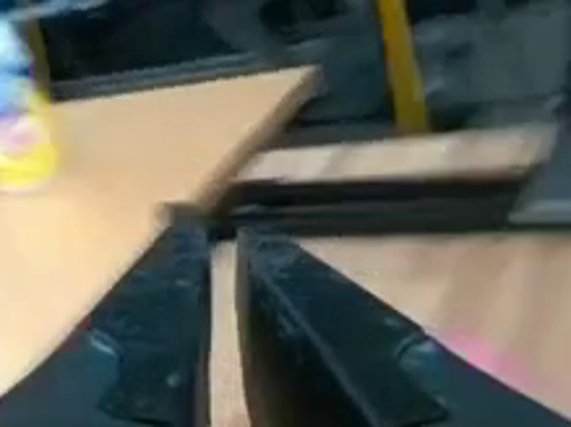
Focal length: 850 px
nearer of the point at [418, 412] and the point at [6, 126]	point at [418, 412]
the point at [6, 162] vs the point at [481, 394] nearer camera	point at [481, 394]
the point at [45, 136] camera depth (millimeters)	1059
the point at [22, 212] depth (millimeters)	1079
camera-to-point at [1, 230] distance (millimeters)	1037
